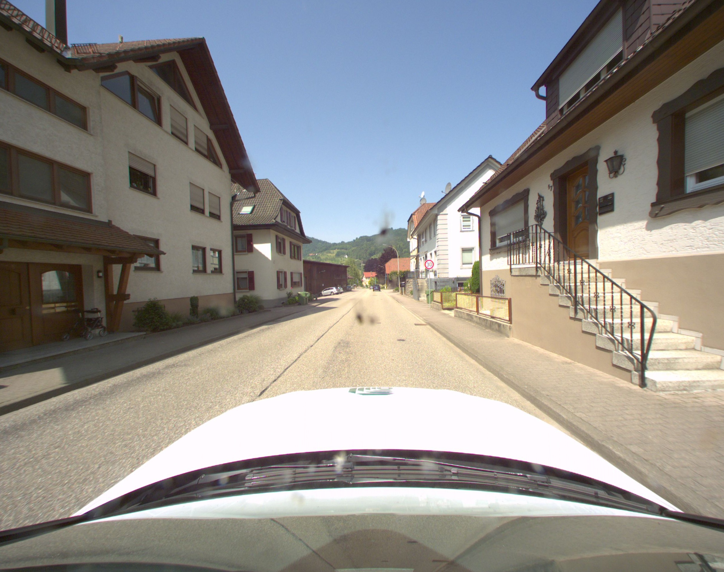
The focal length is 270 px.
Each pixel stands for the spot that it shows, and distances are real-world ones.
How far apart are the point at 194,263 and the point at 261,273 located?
889cm

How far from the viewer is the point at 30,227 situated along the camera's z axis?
566 centimetres

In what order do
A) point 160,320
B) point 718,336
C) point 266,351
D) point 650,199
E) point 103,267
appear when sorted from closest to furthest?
point 718,336
point 650,199
point 266,351
point 103,267
point 160,320

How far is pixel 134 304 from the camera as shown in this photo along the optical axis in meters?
9.39

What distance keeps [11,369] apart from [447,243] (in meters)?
20.3

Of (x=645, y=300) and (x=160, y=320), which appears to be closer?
(x=645, y=300)

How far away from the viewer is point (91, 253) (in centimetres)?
690

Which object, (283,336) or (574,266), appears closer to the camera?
(574,266)

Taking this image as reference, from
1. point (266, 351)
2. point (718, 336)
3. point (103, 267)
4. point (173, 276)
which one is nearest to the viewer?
point (718, 336)

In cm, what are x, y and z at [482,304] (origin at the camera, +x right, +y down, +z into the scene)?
(373, 65, 878)

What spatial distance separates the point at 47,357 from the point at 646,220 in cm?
1184

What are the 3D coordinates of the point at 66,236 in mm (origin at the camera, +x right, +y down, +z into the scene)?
(-6807, -1072, 6145)

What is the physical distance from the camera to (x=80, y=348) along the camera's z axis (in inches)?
253

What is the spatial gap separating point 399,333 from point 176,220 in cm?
1037

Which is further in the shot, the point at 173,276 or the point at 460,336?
the point at 173,276

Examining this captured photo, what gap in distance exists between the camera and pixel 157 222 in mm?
10407

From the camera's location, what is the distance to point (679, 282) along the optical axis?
3955mm

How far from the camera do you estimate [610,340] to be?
391 centimetres

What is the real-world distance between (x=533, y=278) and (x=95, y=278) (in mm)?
11601

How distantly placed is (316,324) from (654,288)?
30.9ft

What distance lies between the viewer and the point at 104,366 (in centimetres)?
541

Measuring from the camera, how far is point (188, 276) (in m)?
12.1

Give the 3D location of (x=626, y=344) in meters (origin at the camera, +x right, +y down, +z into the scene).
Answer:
(3.71, 0.84, 3.87)
